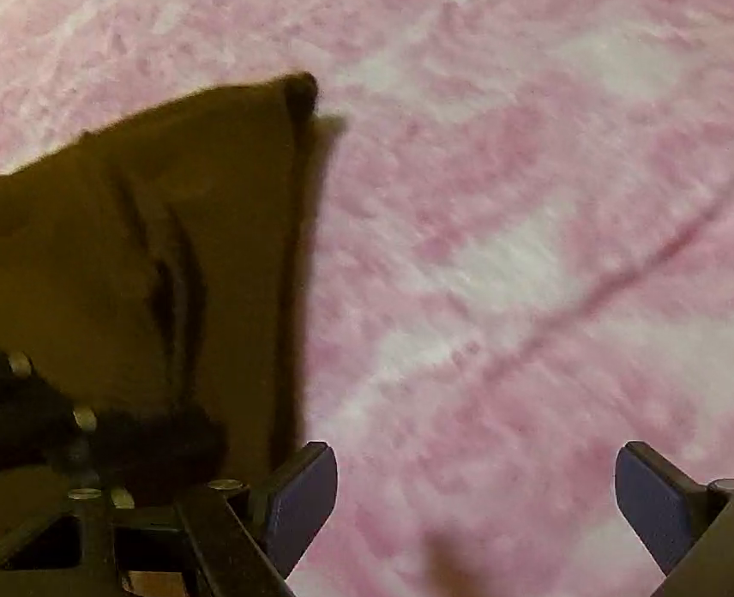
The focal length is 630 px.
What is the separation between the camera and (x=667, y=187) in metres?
0.244

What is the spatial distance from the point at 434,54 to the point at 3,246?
30.7cm

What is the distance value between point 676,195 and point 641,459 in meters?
0.169

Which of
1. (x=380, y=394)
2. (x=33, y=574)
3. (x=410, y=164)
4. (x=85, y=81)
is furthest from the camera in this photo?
(x=85, y=81)

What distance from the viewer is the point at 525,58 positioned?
31.2 centimetres

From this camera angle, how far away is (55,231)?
1.200 feet

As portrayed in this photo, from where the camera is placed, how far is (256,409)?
256 mm

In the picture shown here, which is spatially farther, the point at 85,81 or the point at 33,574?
the point at 85,81

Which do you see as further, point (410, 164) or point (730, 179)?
point (410, 164)

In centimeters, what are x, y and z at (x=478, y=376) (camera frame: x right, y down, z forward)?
(4.2, 3.0, 23.7)

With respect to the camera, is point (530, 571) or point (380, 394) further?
point (380, 394)

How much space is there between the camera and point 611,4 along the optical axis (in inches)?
12.24

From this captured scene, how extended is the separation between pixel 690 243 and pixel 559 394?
0.082 meters

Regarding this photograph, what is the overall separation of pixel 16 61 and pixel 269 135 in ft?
1.371

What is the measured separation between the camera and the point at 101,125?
16.83 inches

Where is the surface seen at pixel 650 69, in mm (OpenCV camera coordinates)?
(137, -116, 278)

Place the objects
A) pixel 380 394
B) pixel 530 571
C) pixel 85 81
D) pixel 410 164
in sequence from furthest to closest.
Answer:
pixel 85 81 → pixel 410 164 → pixel 380 394 → pixel 530 571

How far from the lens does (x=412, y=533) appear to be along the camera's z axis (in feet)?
0.718

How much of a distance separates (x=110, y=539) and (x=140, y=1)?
0.555 m

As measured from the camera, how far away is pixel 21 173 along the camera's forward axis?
41.4cm

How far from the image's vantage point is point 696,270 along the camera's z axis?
0.222 metres

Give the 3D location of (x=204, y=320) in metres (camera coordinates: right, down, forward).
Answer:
(-0.075, 0.010, 0.287)

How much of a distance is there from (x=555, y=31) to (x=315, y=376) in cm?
22.3
